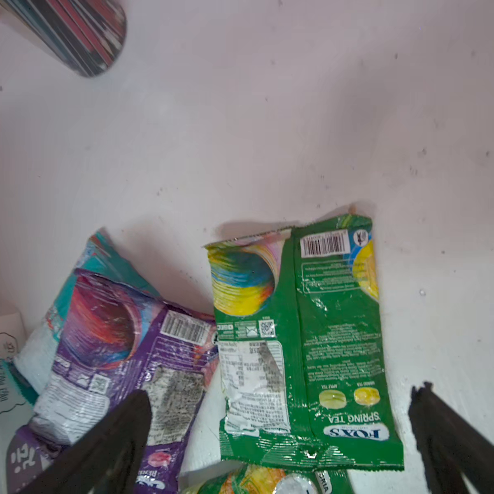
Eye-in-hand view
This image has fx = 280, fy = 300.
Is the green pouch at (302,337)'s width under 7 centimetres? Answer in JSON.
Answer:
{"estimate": false}
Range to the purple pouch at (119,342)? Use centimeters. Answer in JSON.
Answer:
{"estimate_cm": 21.0}
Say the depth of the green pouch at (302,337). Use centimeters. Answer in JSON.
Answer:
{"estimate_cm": 20.3}
